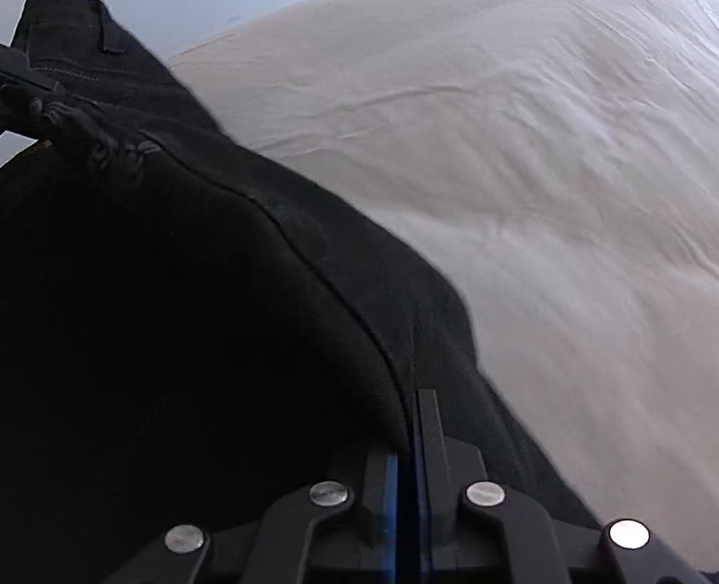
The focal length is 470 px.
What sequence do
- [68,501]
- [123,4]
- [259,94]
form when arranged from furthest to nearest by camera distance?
1. [123,4]
2. [259,94]
3. [68,501]

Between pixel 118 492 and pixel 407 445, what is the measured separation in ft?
0.587

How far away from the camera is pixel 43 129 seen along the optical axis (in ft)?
0.488

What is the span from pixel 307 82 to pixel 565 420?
29.2cm

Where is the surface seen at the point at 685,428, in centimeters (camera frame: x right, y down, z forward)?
(21.3, 9.3, 24.9)

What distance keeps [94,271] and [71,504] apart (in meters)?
0.125

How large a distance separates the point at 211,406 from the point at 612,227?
28.7 cm

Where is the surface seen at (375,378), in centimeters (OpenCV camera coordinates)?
(0.4, 2.1, 11.2)

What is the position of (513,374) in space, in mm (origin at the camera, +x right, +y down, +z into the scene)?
(87, 47, 257)

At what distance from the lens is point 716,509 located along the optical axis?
0.226 meters

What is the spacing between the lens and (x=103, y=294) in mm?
228

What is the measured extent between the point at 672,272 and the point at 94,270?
0.382 m

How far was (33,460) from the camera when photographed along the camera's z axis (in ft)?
0.651

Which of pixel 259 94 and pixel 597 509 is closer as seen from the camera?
pixel 597 509

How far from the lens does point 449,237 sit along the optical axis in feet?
0.945

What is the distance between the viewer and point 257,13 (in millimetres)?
1204

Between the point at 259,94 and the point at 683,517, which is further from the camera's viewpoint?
the point at 259,94

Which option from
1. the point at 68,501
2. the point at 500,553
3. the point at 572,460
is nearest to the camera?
the point at 500,553

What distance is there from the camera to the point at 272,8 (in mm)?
1214

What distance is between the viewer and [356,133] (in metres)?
0.315

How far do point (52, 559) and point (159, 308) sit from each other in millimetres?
156

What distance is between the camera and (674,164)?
343mm

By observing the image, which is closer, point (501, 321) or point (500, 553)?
point (500, 553)
